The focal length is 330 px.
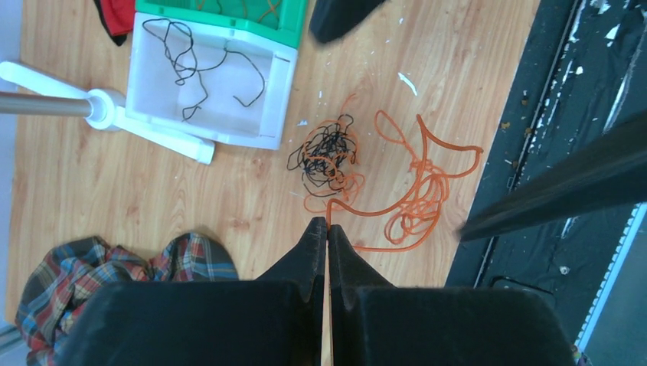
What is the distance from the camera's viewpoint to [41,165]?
541mm

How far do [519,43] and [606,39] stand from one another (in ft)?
0.266

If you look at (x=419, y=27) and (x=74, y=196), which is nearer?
(x=419, y=27)

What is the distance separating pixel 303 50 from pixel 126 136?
296 mm

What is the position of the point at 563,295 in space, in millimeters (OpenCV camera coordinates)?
(274, 128, 368)

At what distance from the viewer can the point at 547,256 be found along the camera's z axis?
37.0cm

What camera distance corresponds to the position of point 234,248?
0.474m

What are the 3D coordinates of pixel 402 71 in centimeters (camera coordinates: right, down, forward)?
(9.3, -13.1, 38.8)

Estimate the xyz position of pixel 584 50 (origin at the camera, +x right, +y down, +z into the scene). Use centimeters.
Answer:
(27.5, -14.0, 34.0)

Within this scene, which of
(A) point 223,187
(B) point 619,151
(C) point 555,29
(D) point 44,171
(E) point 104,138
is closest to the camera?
(B) point 619,151

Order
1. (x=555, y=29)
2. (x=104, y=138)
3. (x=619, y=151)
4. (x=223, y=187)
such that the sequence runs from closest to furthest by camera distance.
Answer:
(x=619, y=151)
(x=555, y=29)
(x=223, y=187)
(x=104, y=138)

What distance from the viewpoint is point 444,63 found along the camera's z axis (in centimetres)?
37.5

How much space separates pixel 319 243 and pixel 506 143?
34.9 centimetres

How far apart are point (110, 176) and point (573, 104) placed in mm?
623

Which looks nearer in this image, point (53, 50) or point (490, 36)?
point (490, 36)

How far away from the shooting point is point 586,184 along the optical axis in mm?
66

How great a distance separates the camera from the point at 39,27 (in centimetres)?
50.7

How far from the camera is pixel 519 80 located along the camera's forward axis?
1.192 ft

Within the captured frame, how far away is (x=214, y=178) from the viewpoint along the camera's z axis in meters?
0.467

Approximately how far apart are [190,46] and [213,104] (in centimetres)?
7.6

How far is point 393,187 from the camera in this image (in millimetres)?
408
